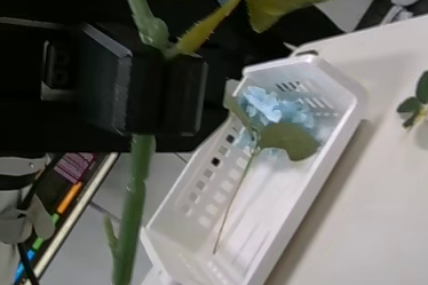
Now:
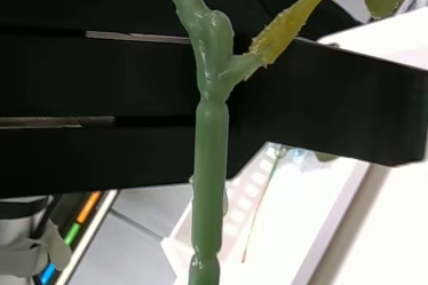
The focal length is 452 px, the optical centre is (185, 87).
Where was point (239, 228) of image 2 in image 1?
[213, 220]
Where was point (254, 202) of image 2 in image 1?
[228, 196]
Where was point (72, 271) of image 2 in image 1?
[49, 261]
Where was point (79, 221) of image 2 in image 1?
[59, 212]
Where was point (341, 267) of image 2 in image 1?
[303, 257]
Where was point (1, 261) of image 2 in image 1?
out of view
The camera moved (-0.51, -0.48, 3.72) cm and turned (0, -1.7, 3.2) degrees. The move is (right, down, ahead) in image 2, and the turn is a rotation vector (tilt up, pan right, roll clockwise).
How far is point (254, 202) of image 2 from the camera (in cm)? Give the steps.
Same point in image 1: (228, 196)
Lens distortion: small
Without the rotation = (228, 196) rotated by (0, 1.7, -3.2) degrees = (248, 193)
Disparity in y = 193 - 202 = -9 px, too small to triangulate
Depth by eye ~ 78.2 cm
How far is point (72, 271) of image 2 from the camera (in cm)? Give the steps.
Same point in image 1: (49, 261)
Lens distortion: small
Without the rotation = (49, 261) rotated by (0, 1.7, -3.2) degrees = (73, 266)
Disparity in y = 266 - 271 = -5 px, too small to triangulate
Depth by eye ~ 178.3 cm
